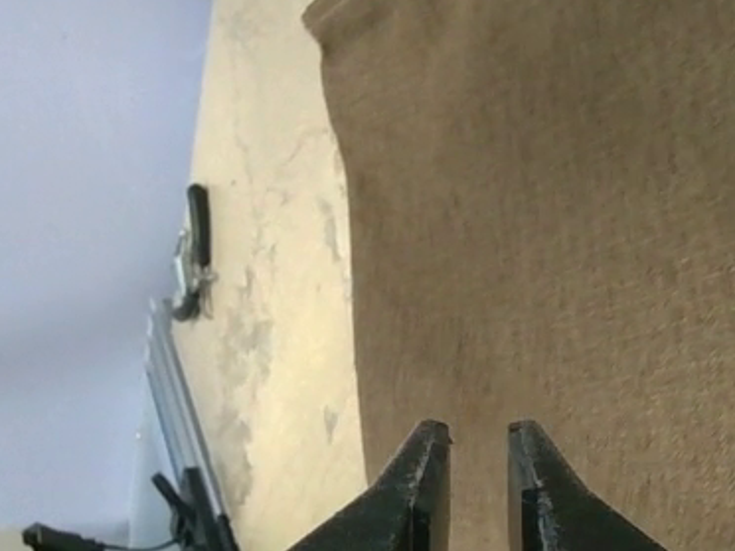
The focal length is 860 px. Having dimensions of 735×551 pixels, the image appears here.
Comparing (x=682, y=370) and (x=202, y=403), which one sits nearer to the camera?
(x=682, y=370)

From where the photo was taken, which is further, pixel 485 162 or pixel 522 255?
pixel 485 162

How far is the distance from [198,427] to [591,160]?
50.5 cm

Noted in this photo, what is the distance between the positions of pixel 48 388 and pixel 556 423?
2.205 feet

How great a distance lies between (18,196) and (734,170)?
0.635m

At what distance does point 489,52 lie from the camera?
11.27 inches

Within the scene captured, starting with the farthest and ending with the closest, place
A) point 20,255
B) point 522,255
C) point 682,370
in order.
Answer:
point 20,255 → point 522,255 → point 682,370

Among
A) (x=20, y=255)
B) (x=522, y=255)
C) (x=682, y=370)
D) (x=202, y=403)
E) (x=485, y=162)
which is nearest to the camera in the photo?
(x=682, y=370)

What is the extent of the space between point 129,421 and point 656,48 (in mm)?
755

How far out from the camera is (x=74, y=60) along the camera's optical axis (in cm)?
67.2

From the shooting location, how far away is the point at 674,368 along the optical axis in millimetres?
204

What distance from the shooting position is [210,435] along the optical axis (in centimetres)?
64.2

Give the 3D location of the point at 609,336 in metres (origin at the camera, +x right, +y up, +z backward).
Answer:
(0.066, -0.016, -0.227)

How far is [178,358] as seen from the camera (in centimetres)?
74.6

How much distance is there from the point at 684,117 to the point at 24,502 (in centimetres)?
84.2

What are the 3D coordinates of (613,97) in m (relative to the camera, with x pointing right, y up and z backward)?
(0.066, 0.048, -0.228)

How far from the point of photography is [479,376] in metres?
0.282

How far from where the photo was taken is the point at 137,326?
0.815 metres

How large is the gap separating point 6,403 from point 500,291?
26.18 inches

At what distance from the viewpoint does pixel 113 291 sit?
2.583ft

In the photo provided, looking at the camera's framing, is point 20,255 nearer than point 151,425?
Yes

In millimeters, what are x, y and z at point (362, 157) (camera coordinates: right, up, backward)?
(-1, 47, -352)

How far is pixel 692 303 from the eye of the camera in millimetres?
199
